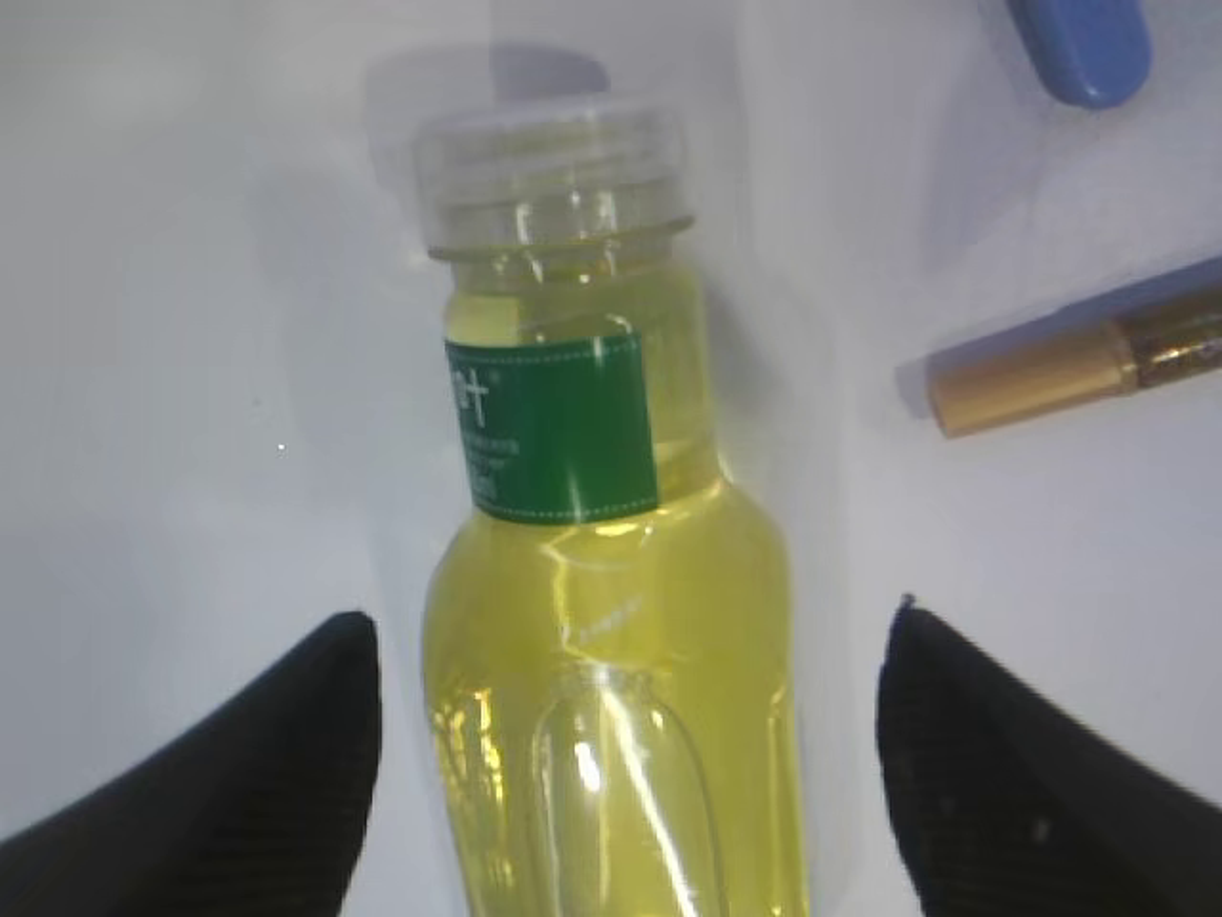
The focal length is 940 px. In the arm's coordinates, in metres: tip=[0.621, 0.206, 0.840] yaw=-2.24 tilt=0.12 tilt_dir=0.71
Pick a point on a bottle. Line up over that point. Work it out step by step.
Bottle: at (602, 633)
Spot straight below the gripper: (641, 618)
Offset right in the image ≈ -0.005 m
Offset up in the image ≈ -0.002 m
Image right, in the arm's axes = (cos(yaw), sin(yaw)) = (cos(-2.24), sin(-2.24)) = (-0.620, -0.784)
Image up, in the arm's axes = (-sin(yaw), cos(yaw)) = (0.784, -0.620)
Move = offset right × image right + offset up × image up = -0.005 × (-0.620, -0.784) + (-0.002) × (0.784, -0.620) = (0.002, 0.005) m
Goal = tip + move = (0.621, 0.206) + (0.002, 0.005) = (0.623, 0.211) m
Length of the move = √(0.002² + 0.005²) = 0.005 m
Lined up before the move (within 0.02 m)? 0.005 < 0.02, so yes
